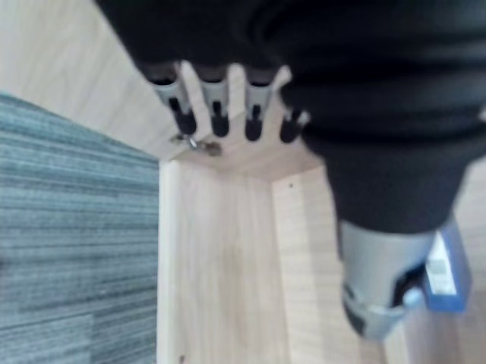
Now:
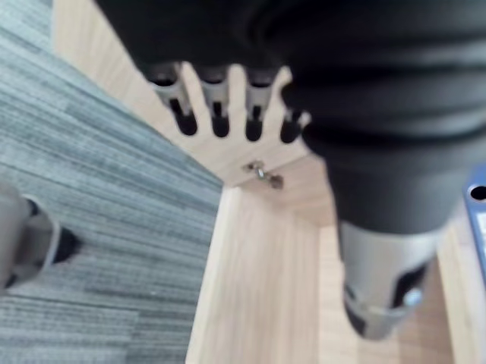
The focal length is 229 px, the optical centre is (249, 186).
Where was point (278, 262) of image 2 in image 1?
[233, 227]
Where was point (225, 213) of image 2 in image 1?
[167, 191]
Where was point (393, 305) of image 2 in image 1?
on the gripper
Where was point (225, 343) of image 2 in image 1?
[192, 315]
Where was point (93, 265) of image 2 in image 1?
[21, 283]
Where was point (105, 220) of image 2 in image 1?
[18, 232]
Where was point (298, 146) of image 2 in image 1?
hidden
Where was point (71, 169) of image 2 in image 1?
out of view
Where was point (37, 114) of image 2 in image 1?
out of view
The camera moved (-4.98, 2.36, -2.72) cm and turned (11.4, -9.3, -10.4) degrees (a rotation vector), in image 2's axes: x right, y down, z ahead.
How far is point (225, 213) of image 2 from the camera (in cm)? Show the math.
Match in image 1: (167, 191)
Lens distortion: small
Corrected for the turn = (167, 191) rotated by (-11.4, 9.3, 10.4) degrees = (202, 225)
Disparity in x = 202 - 225 = -23 px
Pixels from centre = 202 - 249 = -47 px
Depth = (focal length × move right - pixels from centre × move ahead) / disparity = (229 × (-4.98) - (-47) × (-2.72)) / (-23) = (-1140.42 - 127.84) / (-23) = -1268.26 / (-23) = 55.1 cm
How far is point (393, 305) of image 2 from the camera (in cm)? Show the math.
Match in image 1: it moves with the camera, so can't triangulate
Depth ≈ 5.1 cm
